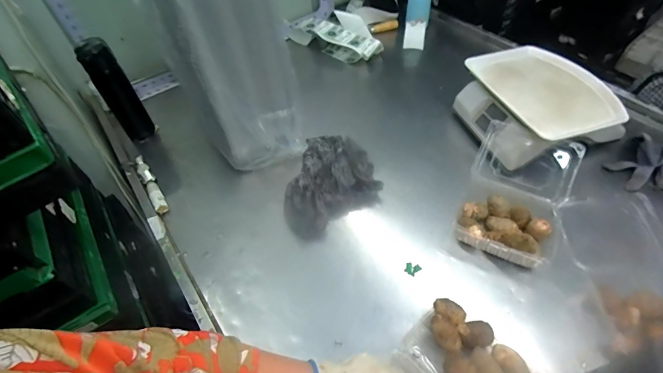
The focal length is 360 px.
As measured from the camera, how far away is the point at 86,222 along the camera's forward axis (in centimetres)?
57.8

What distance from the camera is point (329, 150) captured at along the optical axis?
0.794m

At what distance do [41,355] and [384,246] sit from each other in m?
0.525

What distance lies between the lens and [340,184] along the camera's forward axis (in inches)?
28.27

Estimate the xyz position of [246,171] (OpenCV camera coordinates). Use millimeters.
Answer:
(-187, -33, 793)

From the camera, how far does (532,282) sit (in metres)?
0.608

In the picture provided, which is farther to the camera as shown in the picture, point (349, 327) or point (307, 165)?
point (307, 165)

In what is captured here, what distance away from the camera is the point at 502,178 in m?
0.702

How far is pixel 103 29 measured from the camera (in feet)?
2.848

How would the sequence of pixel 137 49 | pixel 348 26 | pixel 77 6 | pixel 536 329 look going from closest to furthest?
pixel 536 329
pixel 77 6
pixel 137 49
pixel 348 26

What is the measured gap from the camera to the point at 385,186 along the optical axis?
72.7 centimetres

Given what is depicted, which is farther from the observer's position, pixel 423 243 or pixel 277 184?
pixel 277 184

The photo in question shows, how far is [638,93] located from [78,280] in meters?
1.171

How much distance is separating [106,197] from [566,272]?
3.068 ft

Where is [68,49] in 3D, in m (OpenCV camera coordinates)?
(-0.616, -0.320, 0.843)

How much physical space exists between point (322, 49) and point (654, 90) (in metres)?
0.842

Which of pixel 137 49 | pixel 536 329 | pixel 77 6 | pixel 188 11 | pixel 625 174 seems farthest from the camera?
pixel 137 49

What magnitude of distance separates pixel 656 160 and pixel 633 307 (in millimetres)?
340

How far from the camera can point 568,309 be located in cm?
57.0

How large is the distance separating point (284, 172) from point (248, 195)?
0.301 feet

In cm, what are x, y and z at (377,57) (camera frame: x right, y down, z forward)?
(14.0, -38.8, 108.5)

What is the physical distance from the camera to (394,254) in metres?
0.655

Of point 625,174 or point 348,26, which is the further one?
point 348,26
